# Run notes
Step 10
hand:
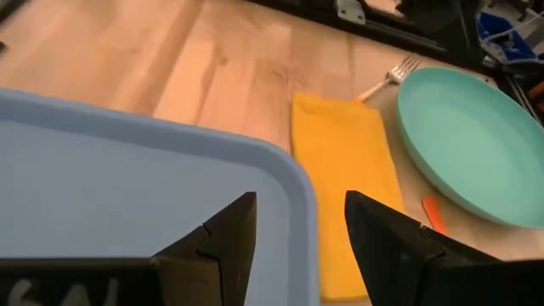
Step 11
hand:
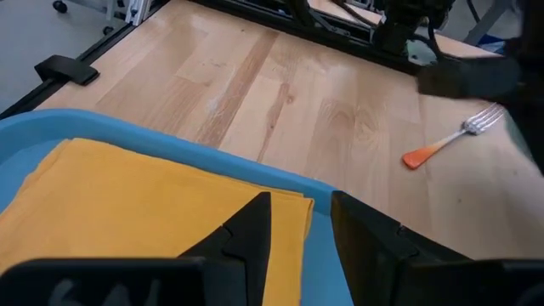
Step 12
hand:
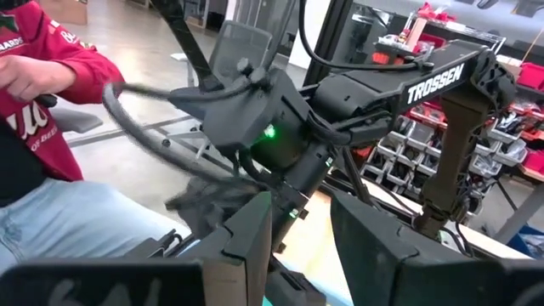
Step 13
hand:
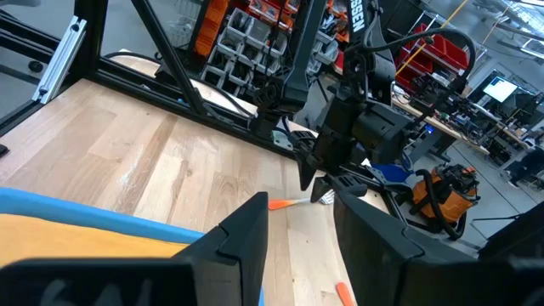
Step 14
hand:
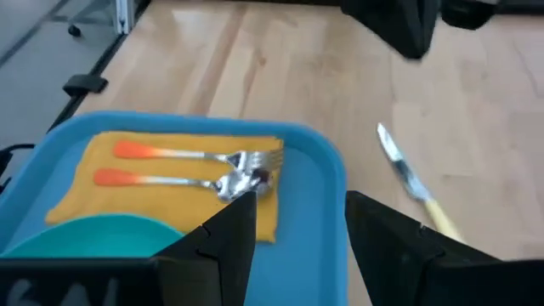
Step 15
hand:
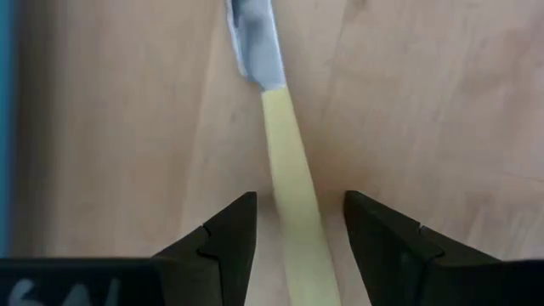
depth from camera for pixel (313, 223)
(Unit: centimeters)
10.6

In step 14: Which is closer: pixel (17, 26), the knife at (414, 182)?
knife at (414, 182)

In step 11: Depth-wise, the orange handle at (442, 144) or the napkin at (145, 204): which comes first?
napkin

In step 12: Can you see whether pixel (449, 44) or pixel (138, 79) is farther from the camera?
pixel (138, 79)

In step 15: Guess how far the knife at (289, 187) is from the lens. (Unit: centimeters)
10.5

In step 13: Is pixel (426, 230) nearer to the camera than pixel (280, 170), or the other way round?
pixel (280, 170)

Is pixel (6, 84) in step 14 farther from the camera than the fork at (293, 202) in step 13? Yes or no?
Yes.

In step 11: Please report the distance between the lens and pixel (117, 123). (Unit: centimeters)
25.1

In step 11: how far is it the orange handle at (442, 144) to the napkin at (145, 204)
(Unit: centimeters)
35.0

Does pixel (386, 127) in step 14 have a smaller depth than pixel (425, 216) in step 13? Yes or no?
Yes.

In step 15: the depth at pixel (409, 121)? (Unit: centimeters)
10.2

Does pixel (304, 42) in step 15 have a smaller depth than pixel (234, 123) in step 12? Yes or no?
Yes.

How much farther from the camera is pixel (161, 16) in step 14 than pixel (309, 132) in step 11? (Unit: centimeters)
15.2

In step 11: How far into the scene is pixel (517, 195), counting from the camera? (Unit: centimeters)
32.6

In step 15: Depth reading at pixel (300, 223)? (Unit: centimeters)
10.6

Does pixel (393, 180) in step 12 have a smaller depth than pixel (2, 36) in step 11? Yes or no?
No.

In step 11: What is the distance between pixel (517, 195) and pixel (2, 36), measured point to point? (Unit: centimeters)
216.9

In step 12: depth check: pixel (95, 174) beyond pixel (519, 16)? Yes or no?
No.

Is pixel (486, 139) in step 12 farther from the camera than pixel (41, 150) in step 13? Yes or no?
Yes.

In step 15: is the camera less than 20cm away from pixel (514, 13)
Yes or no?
Yes.

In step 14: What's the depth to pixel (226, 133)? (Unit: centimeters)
31.9

